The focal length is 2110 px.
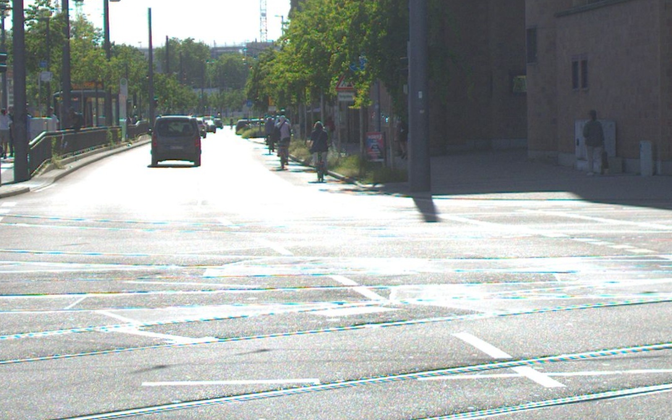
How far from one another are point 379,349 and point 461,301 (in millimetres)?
3607

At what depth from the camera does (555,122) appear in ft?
219

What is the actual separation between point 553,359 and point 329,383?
1.73 meters

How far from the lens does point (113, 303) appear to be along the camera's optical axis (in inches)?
723

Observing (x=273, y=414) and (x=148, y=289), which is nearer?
(x=273, y=414)

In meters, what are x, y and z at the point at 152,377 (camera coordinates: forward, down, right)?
(12.98, 1.01, -1.12)

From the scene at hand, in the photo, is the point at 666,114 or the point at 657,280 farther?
the point at 666,114

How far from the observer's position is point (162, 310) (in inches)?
691

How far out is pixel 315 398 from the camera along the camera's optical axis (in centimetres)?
1202

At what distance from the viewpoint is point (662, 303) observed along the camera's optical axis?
1722 cm

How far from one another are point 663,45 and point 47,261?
103 feet

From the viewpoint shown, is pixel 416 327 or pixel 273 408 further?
pixel 416 327

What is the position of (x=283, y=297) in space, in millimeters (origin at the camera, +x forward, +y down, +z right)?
(18474, 760, -455)

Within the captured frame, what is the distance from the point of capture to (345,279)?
20007 millimetres

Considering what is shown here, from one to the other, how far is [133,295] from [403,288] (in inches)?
95.8

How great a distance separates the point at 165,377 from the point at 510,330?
325cm

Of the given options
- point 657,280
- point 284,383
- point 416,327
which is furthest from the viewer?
point 657,280

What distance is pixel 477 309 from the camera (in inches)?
669

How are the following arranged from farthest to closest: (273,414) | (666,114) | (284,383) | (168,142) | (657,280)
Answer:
(168,142) > (666,114) > (657,280) > (284,383) > (273,414)

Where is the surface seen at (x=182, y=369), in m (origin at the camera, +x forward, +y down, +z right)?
(13.23, 0.99, -0.96)

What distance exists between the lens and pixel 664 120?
5239 centimetres

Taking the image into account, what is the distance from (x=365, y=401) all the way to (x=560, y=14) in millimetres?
54943

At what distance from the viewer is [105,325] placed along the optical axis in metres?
16.4
